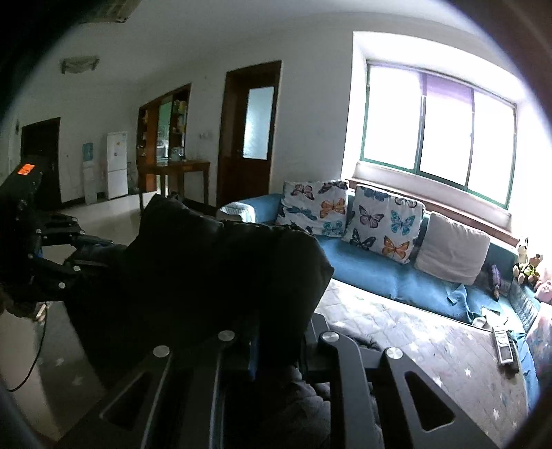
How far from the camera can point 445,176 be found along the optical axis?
1464mm

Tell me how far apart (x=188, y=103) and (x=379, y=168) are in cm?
228.3

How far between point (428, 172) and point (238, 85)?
207.7cm

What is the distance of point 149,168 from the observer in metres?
1.92

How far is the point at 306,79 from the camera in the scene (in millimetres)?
1380

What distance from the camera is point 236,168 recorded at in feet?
7.01

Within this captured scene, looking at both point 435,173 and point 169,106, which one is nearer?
point 435,173

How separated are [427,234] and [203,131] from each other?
2.31m

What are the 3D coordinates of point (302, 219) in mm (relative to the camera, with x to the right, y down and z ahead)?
(197, -121, 1535)

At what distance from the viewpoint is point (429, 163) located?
5.011 ft

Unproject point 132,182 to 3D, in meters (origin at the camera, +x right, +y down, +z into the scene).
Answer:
(-2.449, -0.929, 2.987)

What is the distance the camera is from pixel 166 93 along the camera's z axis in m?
2.22

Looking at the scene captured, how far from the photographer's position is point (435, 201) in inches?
56.26

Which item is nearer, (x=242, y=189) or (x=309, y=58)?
(x=309, y=58)

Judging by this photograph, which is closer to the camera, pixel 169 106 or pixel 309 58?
pixel 309 58

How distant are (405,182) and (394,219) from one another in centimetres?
69.8

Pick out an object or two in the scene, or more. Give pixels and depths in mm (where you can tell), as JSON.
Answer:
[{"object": "jacket", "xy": [214, 276]}, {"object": "blue sofa", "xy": [379, 276], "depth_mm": 1033}, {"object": "mattress", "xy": [414, 328]}, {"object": "remote", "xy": [503, 349]}]

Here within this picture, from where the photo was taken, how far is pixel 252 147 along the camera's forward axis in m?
2.04
